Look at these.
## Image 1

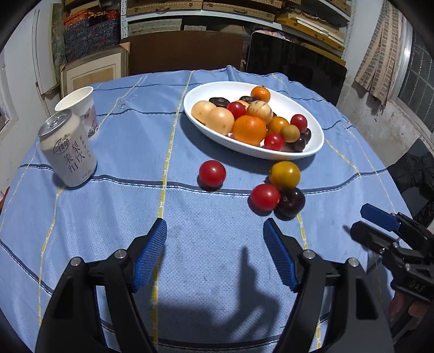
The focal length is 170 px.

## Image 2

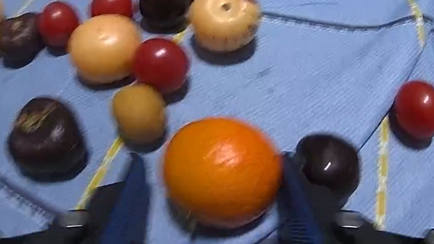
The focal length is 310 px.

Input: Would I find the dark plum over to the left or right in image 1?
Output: right
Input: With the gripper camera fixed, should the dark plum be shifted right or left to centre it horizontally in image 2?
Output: left
